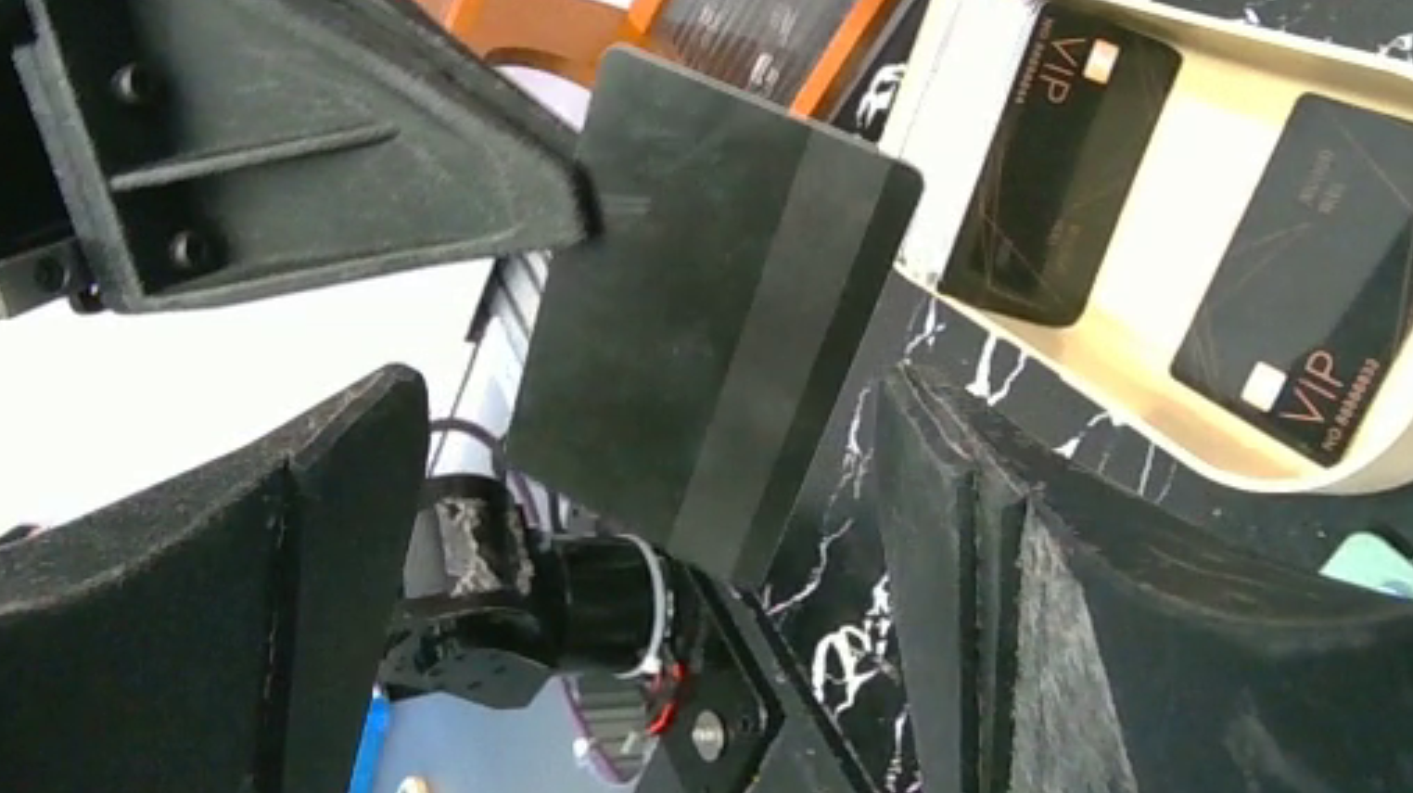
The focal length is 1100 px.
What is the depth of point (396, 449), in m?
0.13
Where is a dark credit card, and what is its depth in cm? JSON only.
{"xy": [1358, 212], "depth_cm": 27.2}
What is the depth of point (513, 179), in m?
0.17
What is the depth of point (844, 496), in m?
0.42
